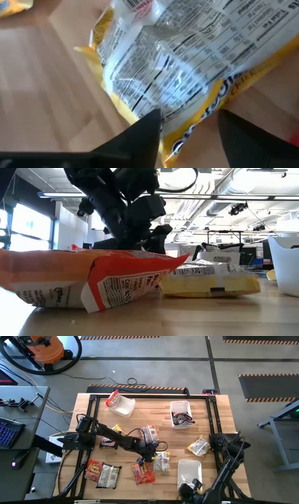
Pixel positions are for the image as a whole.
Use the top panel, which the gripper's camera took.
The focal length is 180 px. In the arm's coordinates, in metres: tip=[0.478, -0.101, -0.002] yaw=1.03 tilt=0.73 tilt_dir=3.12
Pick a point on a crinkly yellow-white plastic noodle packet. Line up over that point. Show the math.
Crinkly yellow-white plastic noodle packet: at (208, 52)
Where the gripper would land: (192, 117)
Gap right in the picture: about 0.015 m
Gap up in the picture: about 0.037 m
Picture right, in the arm's axes = (cos(yaw), sin(yaw)) = (cos(1.03), sin(1.03)) = (0.515, 0.857)
Picture up, in the arm's axes = (-sin(yaw), cos(yaw)) = (-0.857, 0.515)
Move = gap right * picture right + gap up * picture up = 0.015 * (0.515, 0.857) + 0.037 * (-0.857, 0.515) = (-0.024, 0.032) m
Goal = tip + move = (0.478, -0.101) + (-0.024, 0.032) = (0.454, -0.069) m
Length of the move = sqrt((-0.024)^2 + 0.032^2) = 0.040 m
Already lined up (within 0.02 m)? 0.040 >= 0.02, so no
